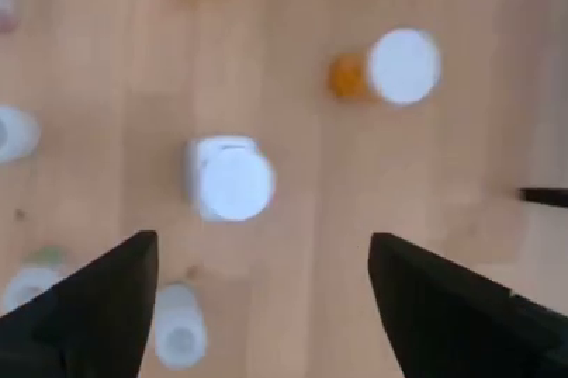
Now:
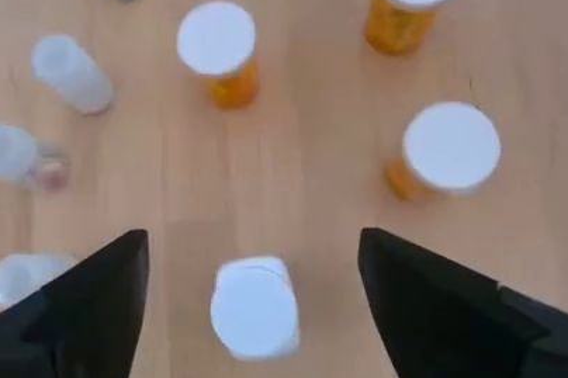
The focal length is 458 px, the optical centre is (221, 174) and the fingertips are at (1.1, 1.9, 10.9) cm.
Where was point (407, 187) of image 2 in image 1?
[350, 91]
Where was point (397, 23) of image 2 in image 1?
out of view
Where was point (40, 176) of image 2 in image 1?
out of view
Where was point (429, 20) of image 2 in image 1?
out of view
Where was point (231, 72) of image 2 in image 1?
out of view
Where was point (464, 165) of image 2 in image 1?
[413, 87]
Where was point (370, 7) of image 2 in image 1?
out of view
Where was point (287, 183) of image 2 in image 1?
[249, 69]
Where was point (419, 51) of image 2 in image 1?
out of view
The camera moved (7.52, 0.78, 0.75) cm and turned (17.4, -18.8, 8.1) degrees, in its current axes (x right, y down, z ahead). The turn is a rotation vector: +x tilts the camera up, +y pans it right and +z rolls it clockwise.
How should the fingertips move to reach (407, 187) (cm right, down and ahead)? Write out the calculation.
Match in image 1: (350, 91)
Lens distortion: small
Corrected for the turn = (350, 91) rotated by (-17.4, 18.8, -8.1) degrees = (527, 198)
Shift in x = 527 - 407 = 120 px
Pixels from centre = 527 - 221 = 306 px
Depth = (focal length * move right - pixels from centre * move ahead) / shift = (458 * 7.52 - 306 * 0.75) / 120 = (3444.16 - 229.5) / 120 = 3214.66 / 120 = 26.8 cm
Right of the camera = (x - centre x) * depth / focal length = (407 - 221) * 26.8 / 458 = 10.9 cm
Down from the camera = (y - centre y) * depth / focal length = (187 - 174) * 26.8 / 458 = 0.8 cm
From the fingertips = (right, down, depth) - fingertips = (10.9, 0.8, 26.8) - (1.1, 1.9, 10.9) = (9.8, -1.1, 15.9) cm
Would the fingertips close on that exact spot? no
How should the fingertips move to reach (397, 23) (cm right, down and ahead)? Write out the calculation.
Match in image 1: out of view, so can't triangulate
Depth ~ 27.0 cm
Right of the camera ~ 10.5 cm
Down from the camera ~ -9.0 cm
From the fingertips = (right, down, depth) - fingertips = (10.5, -9.0, 27.0) - (1.1, 1.9, 10.9) = (9.4, -10.9, 16.1) cm
Would the fingertips close on that exact spot? no
